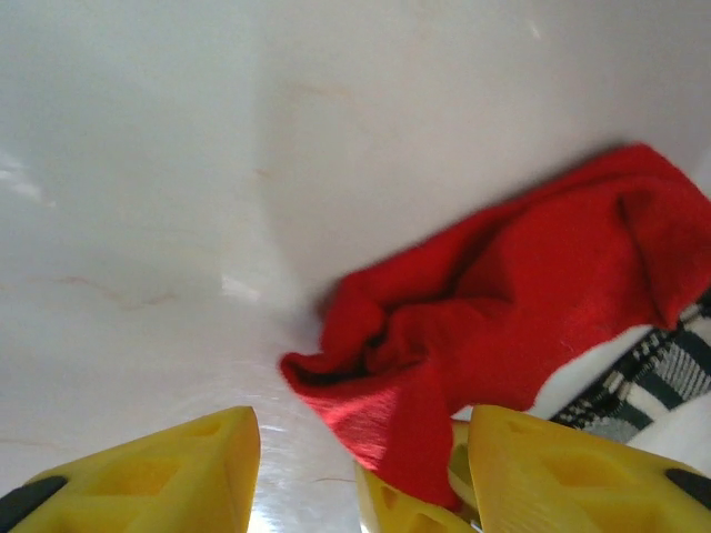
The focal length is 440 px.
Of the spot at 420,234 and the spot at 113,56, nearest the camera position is the spot at 113,56.
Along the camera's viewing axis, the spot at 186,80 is 7.6cm out.
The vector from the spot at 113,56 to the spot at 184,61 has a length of 1.1cm.
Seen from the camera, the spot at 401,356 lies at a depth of 11.7cm.
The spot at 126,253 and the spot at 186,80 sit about 3.7cm from each other.
